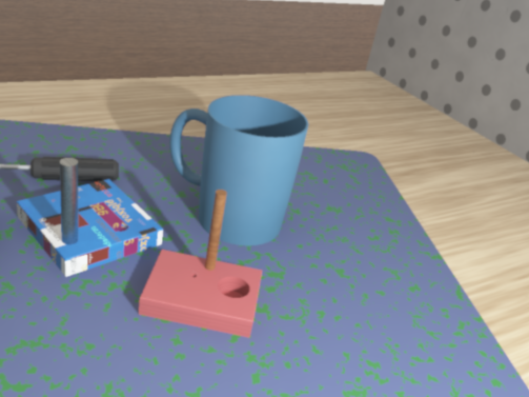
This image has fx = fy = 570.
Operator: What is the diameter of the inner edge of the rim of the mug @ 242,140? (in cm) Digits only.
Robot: 8
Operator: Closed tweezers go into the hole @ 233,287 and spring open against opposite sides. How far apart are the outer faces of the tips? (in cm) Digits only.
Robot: 2
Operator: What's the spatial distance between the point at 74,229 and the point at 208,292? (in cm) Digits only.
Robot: 11
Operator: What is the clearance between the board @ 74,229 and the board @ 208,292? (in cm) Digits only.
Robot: 2
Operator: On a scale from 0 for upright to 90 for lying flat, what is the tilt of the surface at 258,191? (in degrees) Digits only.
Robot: 2
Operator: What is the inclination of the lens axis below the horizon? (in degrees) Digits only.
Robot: 31
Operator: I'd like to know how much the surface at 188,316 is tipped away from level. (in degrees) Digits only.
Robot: 90
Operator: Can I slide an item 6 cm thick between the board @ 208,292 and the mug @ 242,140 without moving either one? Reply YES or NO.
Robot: NO
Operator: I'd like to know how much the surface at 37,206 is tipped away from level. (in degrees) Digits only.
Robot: 0
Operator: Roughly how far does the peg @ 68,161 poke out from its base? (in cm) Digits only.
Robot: 7
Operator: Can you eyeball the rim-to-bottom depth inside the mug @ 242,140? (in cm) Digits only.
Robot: 10
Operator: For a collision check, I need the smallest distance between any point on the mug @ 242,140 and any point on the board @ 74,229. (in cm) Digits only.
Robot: 4
